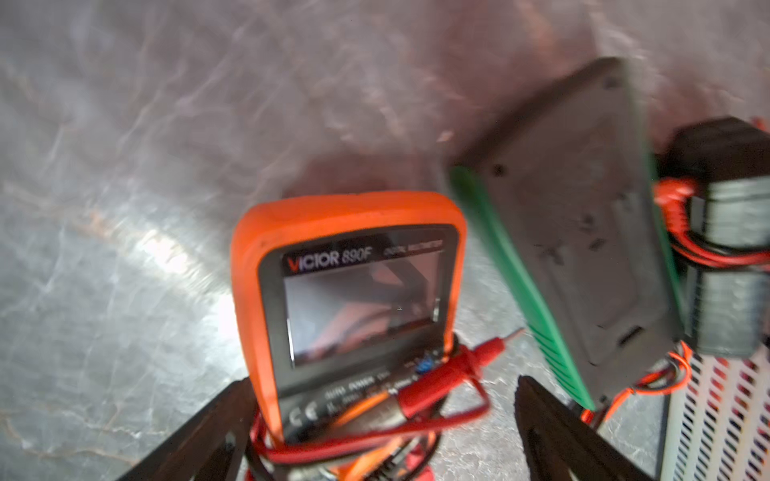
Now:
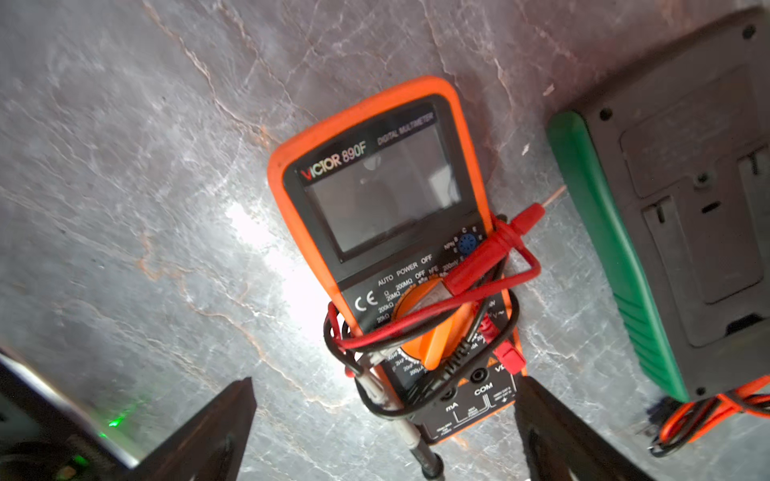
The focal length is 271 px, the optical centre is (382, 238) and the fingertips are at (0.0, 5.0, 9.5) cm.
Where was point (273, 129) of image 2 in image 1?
[110, 214]
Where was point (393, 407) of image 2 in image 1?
out of view
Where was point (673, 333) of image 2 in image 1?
[578, 357]
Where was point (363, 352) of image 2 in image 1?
[285, 467]
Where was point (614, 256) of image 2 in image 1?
[522, 296]
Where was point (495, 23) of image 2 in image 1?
[378, 69]
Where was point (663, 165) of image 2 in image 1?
[554, 213]
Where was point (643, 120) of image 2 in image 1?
[533, 172]
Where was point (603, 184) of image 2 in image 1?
[505, 236]
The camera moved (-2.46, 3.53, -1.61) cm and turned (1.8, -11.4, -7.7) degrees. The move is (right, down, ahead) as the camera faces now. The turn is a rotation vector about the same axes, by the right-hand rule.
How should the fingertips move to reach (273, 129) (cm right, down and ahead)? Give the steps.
In image 1: (110, 214)
Lens distortion: small, but non-square pixels can throw off triangulation
Depth by eye: about 14.1 cm
Right of the camera: about -5.7 cm
Down from the camera: about -5.3 cm
From the fingertips = (right, down, depth) - fingertips = (-5.7, -5.3, 14.1) - (0.0, 5.0, 9.5) = (-5.7, -10.3, 4.6) cm
Would closing now pinch that exact spot? no
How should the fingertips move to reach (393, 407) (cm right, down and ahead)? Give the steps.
In image 1: out of view, so can't triangulate
Depth by eye: about 14.1 cm
Right of the camera: about 0.6 cm
Down from the camera: about 8.3 cm
From the fingertips = (right, down, depth) - fingertips = (0.6, 8.3, 14.1) - (0.0, 5.0, 9.5) = (0.6, 3.3, 4.6) cm
Would closing now pinch that exact spot? no
